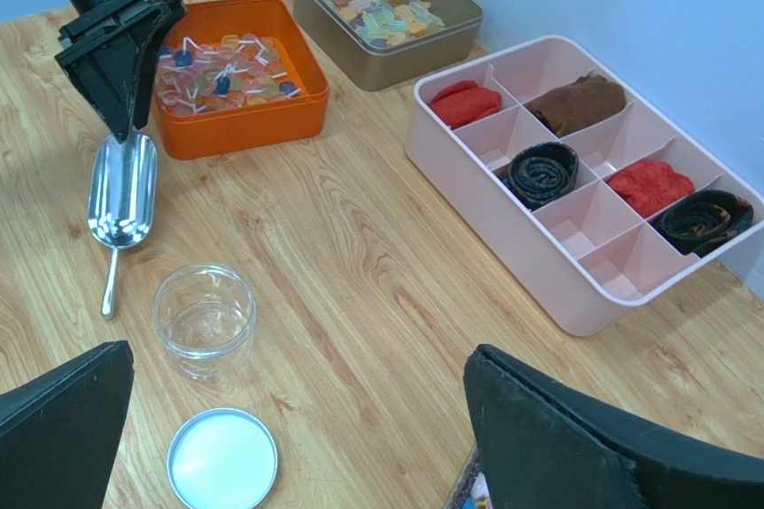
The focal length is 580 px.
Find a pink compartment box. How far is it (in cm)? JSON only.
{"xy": [587, 256], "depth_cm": 53.0}
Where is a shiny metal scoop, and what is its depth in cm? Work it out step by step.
Location: (124, 178)
Edge pixels: (89, 222), (150, 227)
Size in pixels = √((150 - 89)² + (227 - 222)²) = 61 px
True size ≈ 5.4 cm
Depth = focal length × true size / size in pixels = 580 × 5.4 / 61 = 51.3 cm
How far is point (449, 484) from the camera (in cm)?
46.8
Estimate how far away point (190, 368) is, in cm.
49.7
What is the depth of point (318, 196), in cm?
61.1
